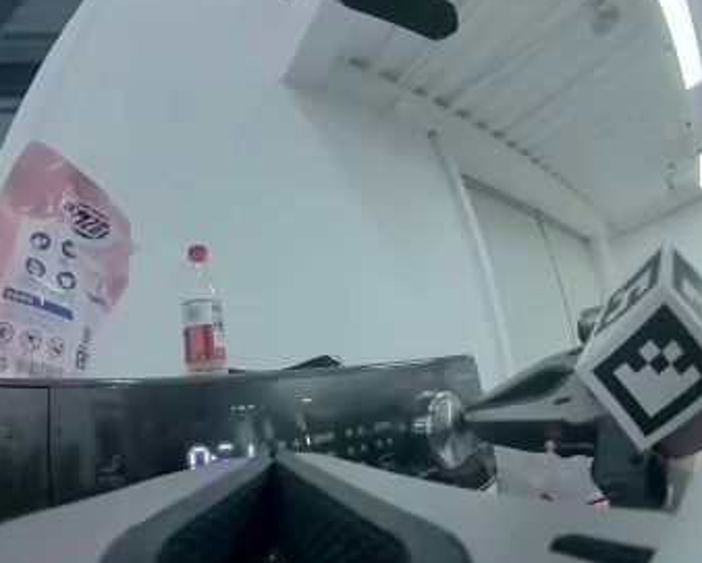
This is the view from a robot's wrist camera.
Give the pixel coordinates of the pink detergent pouch. Answer: (44, 266)
Please report the distance between the lens and the bottle seen at (204, 314). Answer: About 41.8 cm.
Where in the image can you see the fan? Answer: I can't see the fan here.
